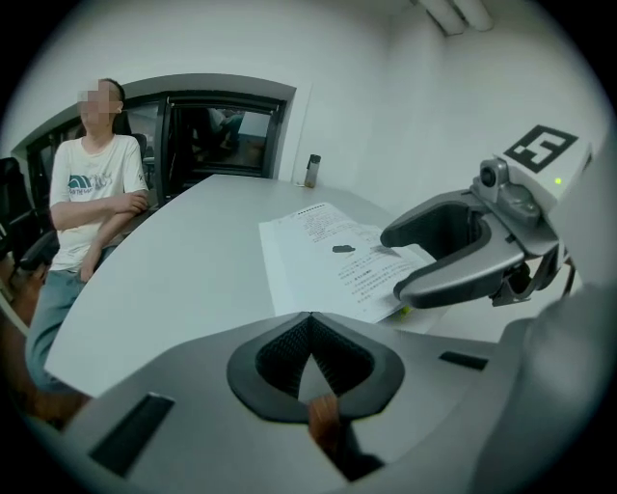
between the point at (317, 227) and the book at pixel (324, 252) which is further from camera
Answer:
point at (317, 227)
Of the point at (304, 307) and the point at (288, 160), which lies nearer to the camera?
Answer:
point at (304, 307)
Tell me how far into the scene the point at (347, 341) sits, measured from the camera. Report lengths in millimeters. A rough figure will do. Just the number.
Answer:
67
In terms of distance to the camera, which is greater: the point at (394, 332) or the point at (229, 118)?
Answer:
point at (229, 118)
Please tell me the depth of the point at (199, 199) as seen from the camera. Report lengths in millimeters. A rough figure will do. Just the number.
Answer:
355
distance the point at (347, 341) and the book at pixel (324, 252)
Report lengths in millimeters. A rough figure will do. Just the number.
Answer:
144
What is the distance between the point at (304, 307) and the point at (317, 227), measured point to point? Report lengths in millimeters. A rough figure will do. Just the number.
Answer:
144
